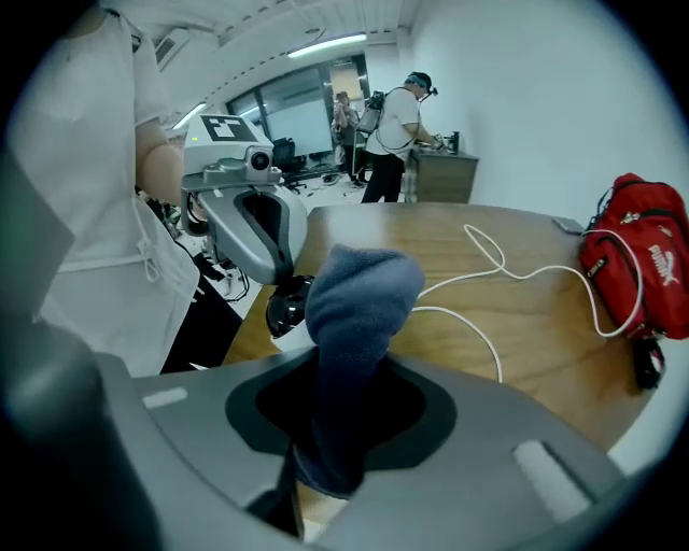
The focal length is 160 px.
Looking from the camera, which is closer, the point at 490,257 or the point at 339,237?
the point at 490,257

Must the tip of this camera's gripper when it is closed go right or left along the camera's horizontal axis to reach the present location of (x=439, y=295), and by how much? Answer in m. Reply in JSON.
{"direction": "right", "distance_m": 0.144}

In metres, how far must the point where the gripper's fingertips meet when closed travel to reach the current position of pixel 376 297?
0.047

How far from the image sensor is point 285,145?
2564mm

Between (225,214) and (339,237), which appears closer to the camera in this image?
(225,214)

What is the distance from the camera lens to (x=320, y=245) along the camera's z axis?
1.169ft

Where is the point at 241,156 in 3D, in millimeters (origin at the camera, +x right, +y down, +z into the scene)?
(-101, -111, 123)

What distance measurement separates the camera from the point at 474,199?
41.24 inches

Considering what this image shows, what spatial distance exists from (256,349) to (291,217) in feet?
0.619

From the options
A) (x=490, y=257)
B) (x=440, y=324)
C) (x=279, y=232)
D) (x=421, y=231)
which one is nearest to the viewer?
(x=279, y=232)

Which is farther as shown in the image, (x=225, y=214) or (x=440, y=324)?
(x=440, y=324)

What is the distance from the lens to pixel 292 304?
0.400ft

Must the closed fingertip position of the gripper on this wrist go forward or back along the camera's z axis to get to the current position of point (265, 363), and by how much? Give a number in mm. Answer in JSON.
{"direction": "back", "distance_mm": 38}

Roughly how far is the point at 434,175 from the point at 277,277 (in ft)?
4.689

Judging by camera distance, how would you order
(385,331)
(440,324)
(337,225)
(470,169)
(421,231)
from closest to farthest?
(385,331) → (440,324) → (421,231) → (337,225) → (470,169)

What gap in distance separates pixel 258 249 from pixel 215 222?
4.2 centimetres

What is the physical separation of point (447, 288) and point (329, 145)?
153.71 inches

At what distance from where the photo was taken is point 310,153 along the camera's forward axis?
10.245ft

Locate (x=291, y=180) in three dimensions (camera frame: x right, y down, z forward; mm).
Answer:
(-1109, -1834, 2967)

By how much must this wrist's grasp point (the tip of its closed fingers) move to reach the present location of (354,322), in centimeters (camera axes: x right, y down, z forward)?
(1.2, -2.5, -2.1)

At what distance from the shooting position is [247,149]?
0.121 meters

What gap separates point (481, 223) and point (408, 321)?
0.335 meters

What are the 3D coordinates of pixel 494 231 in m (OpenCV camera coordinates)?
(0.346, -0.091, 0.297)

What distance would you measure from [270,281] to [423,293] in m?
0.207

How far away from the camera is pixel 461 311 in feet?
0.634

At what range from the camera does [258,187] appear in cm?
14.1

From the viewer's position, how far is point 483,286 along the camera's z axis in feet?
0.691
